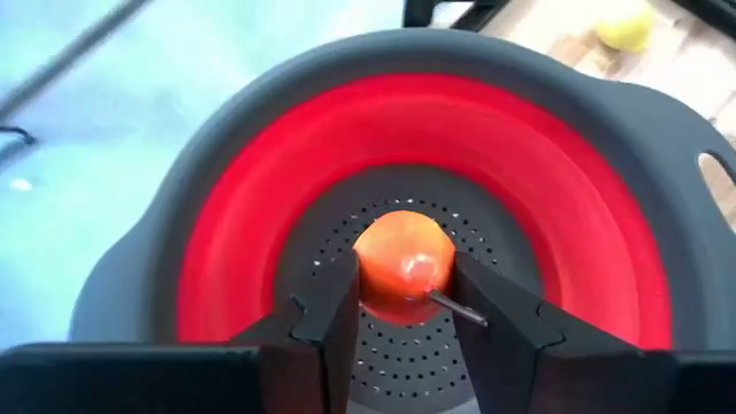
Prompt: The small orange fruit @ (403, 259) — depth? [cm] Format: JSON
Response: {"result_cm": 9.3}

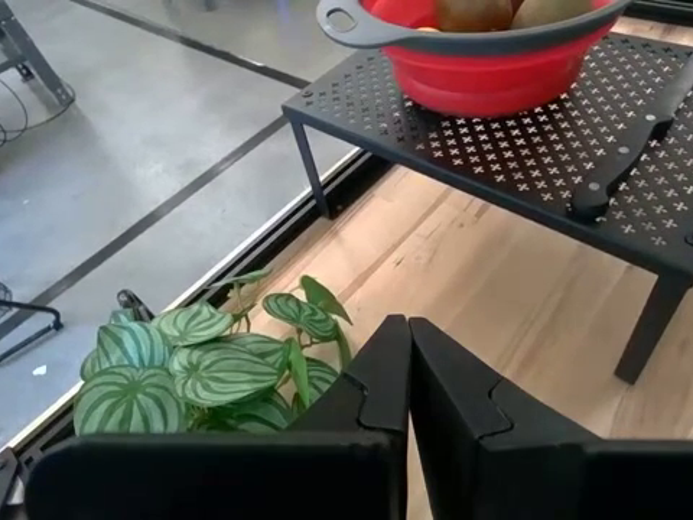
Prompt: The black-handled knife @ (635, 133) — depth? [cm] Format: JSON
Response: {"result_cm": 28.8}

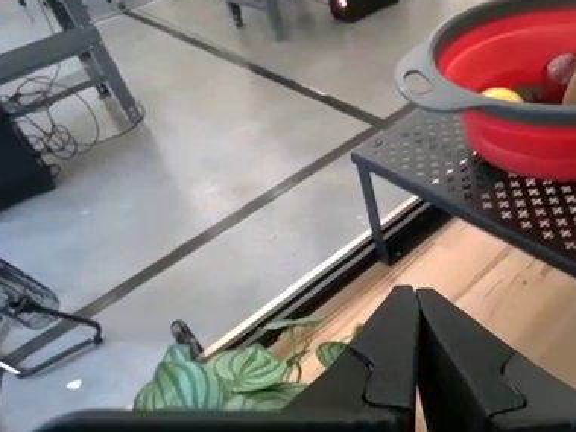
Prompt: The point at (360, 5) — depth? [cm] Format: JSON
Response: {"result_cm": 347.7}

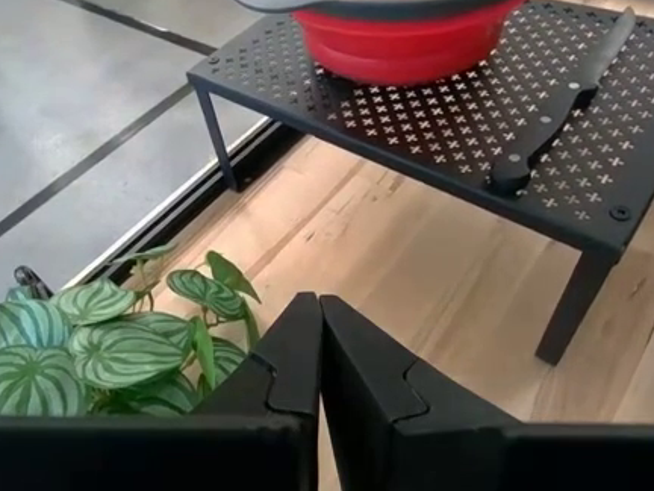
Prompt: The black-handled knife @ (554, 106) — depth? [cm] Format: JSON
Response: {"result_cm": 30.8}

